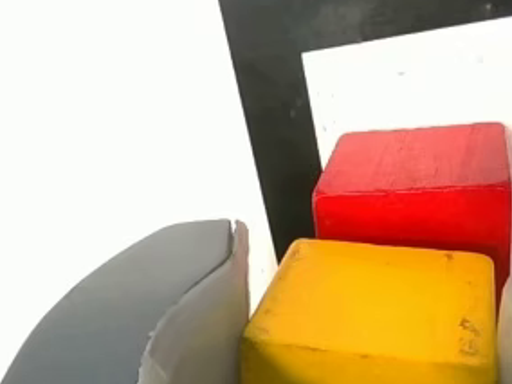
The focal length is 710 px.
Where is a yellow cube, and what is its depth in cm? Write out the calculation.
Location: (370, 339)
Edge pixels: (242, 374), (494, 374)
Apparent span = 494 - 242 = 252 px
True span ≈ 3.9 cm
Depth = focal length · true span / apparent span = 710 · 3.9 / 252 = 11.0 cm
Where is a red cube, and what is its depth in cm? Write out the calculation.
Location: (406, 186)
Edge pixels: (314, 209), (511, 209)
Apparent span = 511 - 314 = 197 px
True span ≈ 3.9 cm
Depth = focal length · true span / apparent span = 710 · 3.9 / 197 = 14.1 cm
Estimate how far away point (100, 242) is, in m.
0.219
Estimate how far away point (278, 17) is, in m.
0.171
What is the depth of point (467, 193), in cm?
14.0
